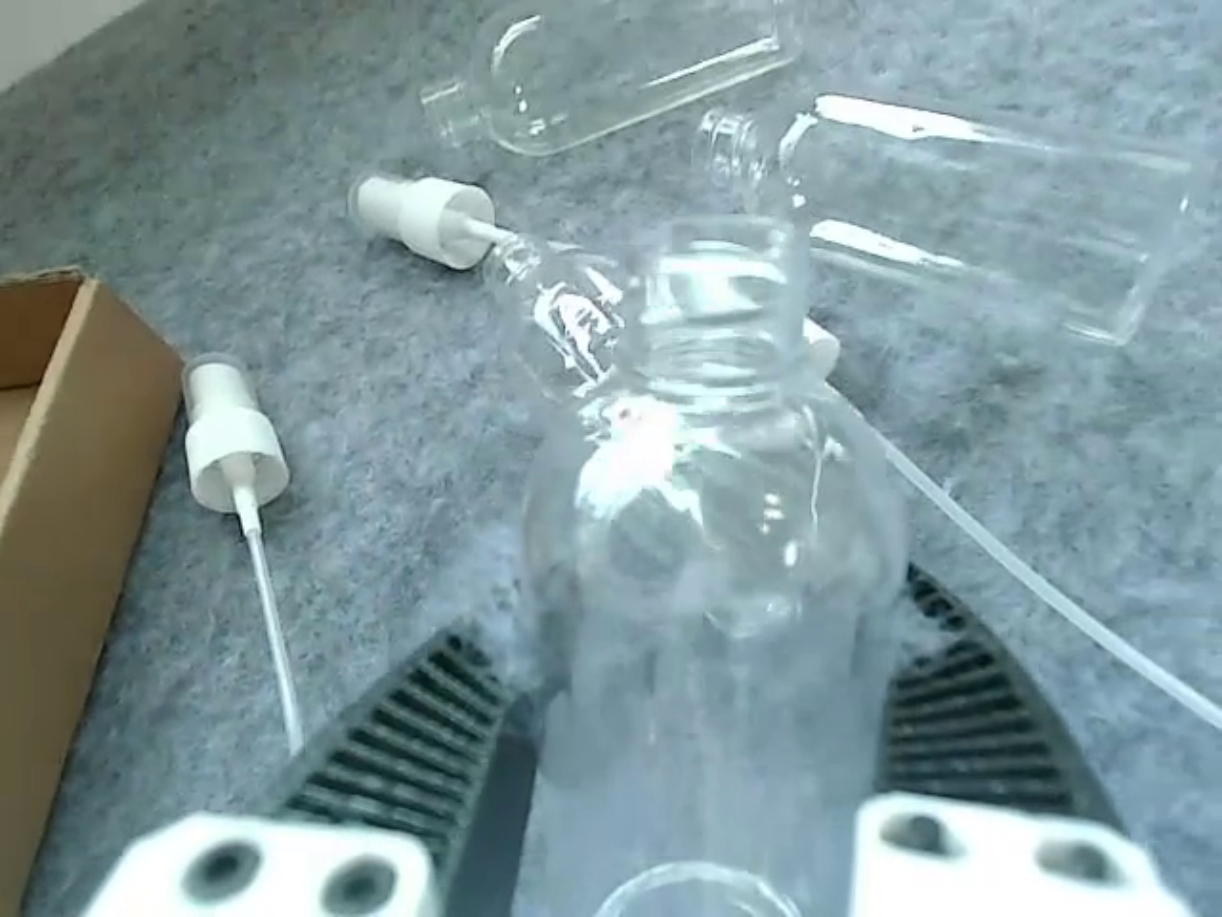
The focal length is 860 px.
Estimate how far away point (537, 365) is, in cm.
22.9
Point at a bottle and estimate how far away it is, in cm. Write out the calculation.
Position in the image: (990, 209)
Edge pixels: (703, 120), (1166, 255)
Apparent span = sqrt((1166 - 703)**2 + (255 - 120)**2) = 482 px
Physical span ~ 12.9 cm
Depth = focal length * physical span / apparent span = 860 * 12.9 / 482 = 23.0 cm
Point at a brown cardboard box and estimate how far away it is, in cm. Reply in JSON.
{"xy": [86, 373], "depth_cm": 21.4}
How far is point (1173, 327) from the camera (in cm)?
19.9
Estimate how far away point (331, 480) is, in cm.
22.8
